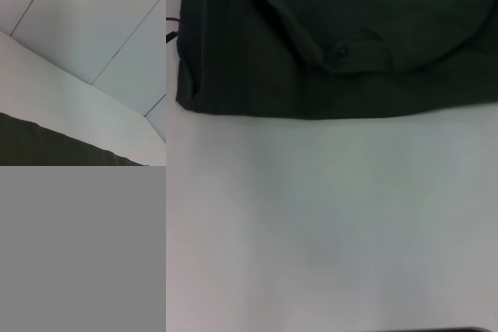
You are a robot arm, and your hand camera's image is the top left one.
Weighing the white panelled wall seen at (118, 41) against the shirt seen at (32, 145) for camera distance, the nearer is the shirt.
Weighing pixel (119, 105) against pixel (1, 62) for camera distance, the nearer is pixel (1, 62).
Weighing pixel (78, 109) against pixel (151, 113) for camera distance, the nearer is pixel (78, 109).
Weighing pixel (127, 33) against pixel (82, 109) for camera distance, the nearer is pixel (82, 109).
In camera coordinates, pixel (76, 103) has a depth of 66.3 centimetres.
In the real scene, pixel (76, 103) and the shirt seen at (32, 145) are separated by 29.7 centimetres, point to point.
